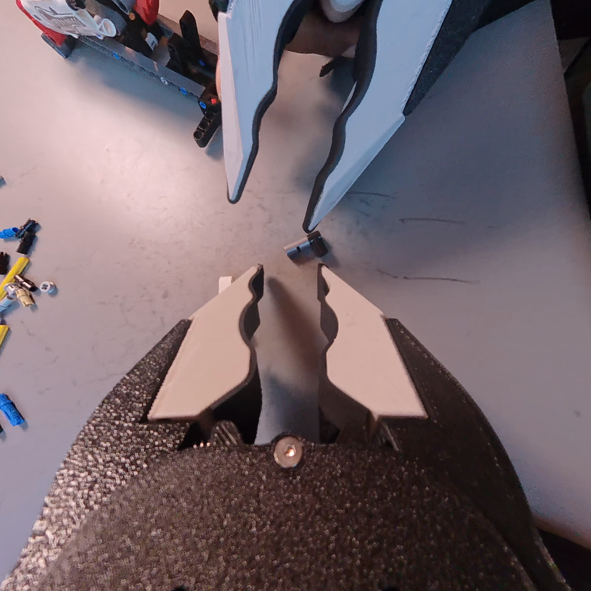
distance from camera to point (229, 59) ... 9 centimeters
point (306, 6) depth (from camera) ... 10 centimeters
lens-to-point (390, 302) distance ... 15 centimeters
spatial distance point (322, 159) to point (229, 59) ... 9 centimeters
extra camera distance point (108, 77) compared to point (322, 159) ... 3 centimeters
point-to-point distance point (390, 302)–point (120, 58) ... 26 centimeters
point (170, 488) distance to camera ... 5 centimeters
